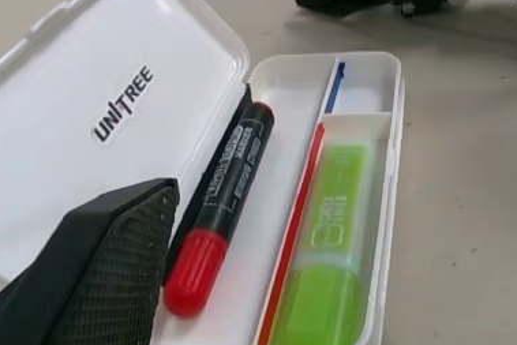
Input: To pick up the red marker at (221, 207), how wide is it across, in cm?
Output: 1.6 centimetres
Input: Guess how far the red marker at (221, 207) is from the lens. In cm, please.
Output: 22.8 centimetres
